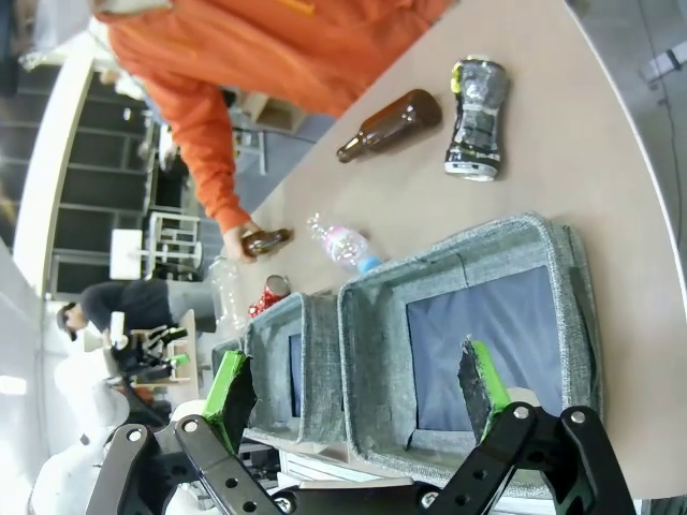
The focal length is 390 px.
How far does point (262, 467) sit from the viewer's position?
2288mm

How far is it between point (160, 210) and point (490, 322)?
586.9 centimetres

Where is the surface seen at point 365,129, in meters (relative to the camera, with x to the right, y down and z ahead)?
(0.030, -0.191, 0.522)

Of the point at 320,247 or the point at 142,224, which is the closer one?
the point at 320,247

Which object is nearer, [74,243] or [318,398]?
[318,398]

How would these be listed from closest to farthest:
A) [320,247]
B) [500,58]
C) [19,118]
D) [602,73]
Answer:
[602,73], [500,58], [320,247], [19,118]

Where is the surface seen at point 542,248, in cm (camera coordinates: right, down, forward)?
(18.5, -1.6, 33.2)

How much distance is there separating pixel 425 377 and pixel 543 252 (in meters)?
0.21

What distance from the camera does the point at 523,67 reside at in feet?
1.18

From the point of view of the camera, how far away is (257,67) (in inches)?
23.44

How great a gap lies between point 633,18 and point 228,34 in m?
1.32

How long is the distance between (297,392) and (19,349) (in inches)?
163.48

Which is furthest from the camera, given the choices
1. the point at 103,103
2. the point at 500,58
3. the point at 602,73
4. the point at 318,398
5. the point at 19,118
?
the point at 103,103

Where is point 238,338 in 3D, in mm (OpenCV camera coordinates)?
(-254, 175, 910)

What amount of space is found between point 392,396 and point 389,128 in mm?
350

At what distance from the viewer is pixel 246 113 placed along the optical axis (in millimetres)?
2930

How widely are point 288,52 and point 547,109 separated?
0.42m

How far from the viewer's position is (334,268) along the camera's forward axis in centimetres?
65.9

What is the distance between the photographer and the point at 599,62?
280mm

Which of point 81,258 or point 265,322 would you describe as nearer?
point 265,322

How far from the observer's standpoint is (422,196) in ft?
1.61

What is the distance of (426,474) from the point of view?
0.34 m

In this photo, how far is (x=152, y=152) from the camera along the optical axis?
549.3 cm
